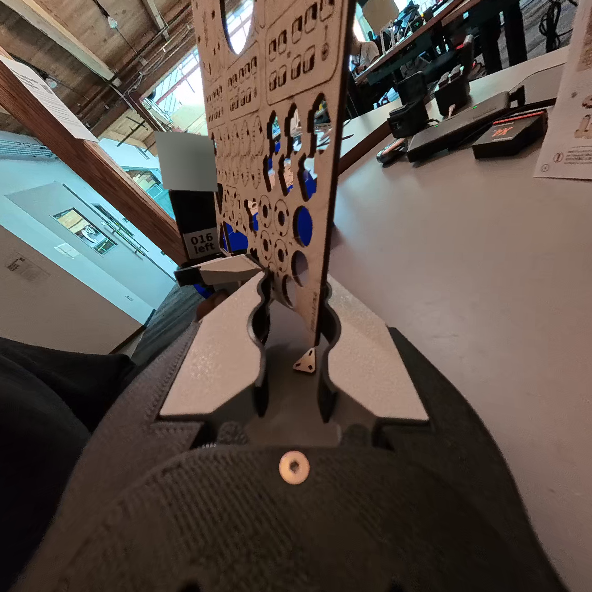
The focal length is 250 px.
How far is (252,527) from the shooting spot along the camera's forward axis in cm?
4.2

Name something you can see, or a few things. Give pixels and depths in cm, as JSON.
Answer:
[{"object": "grey table", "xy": [464, 288], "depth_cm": 20.2}]

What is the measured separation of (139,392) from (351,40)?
115 mm

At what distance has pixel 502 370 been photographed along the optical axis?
0.489ft

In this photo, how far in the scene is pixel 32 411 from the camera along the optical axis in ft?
0.781

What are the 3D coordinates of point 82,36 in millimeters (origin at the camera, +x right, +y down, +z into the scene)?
(-3135, -3811, 3652)

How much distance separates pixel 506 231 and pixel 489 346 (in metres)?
0.121

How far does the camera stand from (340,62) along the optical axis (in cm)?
7.2

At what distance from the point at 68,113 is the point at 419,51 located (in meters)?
2.396

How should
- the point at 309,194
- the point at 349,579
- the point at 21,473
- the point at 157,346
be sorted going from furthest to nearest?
the point at 157,346, the point at 309,194, the point at 21,473, the point at 349,579

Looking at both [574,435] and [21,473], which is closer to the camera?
[574,435]

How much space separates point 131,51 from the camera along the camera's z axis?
4547 millimetres

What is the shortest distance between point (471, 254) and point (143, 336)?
4325 millimetres

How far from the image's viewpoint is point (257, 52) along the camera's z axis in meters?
0.113

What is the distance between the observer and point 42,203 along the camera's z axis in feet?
11.969

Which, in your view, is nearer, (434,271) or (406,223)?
(434,271)

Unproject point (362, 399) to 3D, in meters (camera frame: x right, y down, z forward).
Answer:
(0.018, 0.028, 0.067)

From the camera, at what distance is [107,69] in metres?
4.173
